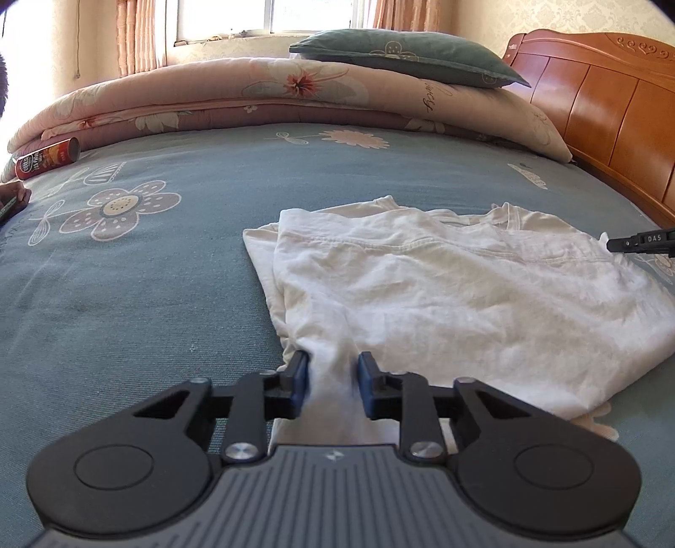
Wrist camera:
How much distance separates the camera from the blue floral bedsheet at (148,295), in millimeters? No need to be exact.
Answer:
210 mm.
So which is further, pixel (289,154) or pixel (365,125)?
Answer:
Pixel (365,125).
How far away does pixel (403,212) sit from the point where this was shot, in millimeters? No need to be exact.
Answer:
316 mm.
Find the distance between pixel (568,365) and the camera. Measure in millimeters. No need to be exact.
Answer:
180 mm.
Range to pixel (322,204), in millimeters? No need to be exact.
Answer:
341 mm.
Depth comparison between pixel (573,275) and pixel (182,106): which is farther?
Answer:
Pixel (182,106).
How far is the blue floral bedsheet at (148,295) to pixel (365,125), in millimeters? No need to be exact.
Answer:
714 mm.
